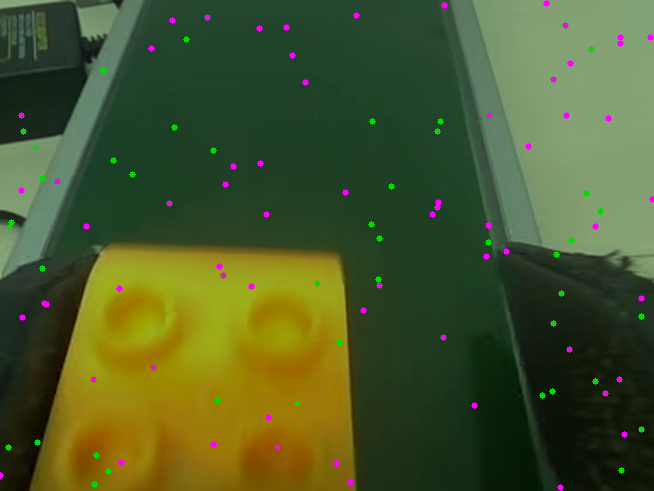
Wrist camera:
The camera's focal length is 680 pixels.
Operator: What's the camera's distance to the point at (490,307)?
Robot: ~117 mm
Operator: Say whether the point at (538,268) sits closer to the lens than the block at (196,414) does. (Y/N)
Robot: N
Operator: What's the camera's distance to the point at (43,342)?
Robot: ~75 mm
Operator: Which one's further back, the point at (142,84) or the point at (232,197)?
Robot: the point at (142,84)
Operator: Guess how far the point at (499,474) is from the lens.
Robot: ~95 mm
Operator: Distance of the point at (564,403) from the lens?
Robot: ~87 mm
